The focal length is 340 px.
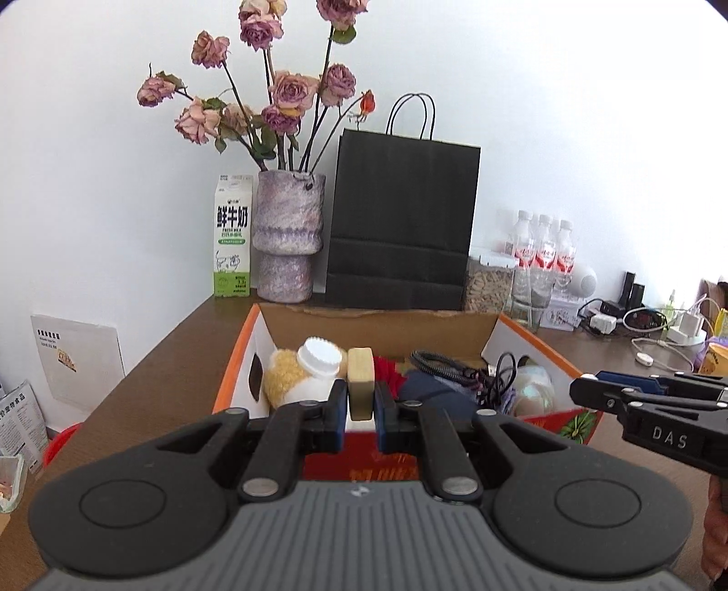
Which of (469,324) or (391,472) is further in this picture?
(469,324)

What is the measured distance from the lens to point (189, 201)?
2.158 feet

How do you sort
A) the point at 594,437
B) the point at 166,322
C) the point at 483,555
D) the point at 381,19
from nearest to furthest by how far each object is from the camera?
1. the point at 483,555
2. the point at 594,437
3. the point at 381,19
4. the point at 166,322

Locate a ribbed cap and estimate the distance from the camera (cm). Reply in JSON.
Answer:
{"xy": [318, 363], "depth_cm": 28.9}

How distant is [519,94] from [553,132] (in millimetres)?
121

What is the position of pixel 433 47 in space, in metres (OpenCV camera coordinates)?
(0.156, -0.555, 0.570)

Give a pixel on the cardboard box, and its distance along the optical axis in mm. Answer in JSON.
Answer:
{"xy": [377, 328], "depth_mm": 427}

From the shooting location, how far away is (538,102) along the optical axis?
608 mm

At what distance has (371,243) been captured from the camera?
1.956ft

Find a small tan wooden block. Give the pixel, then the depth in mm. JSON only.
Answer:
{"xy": [361, 383], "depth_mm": 128}

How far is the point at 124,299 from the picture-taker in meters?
0.718

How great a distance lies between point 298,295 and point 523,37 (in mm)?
808

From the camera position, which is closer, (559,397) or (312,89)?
(559,397)

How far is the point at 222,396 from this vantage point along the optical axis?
212mm

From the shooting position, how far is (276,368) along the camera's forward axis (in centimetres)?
29.4

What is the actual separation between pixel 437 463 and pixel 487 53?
2.717 feet

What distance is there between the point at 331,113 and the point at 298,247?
28.7 centimetres

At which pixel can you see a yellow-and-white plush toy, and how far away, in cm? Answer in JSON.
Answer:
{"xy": [285, 374], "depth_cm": 28.8}

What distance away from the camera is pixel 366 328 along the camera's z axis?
42.6 cm

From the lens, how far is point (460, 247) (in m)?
0.595

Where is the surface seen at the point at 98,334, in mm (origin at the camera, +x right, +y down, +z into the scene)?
(-739, 85, 744)
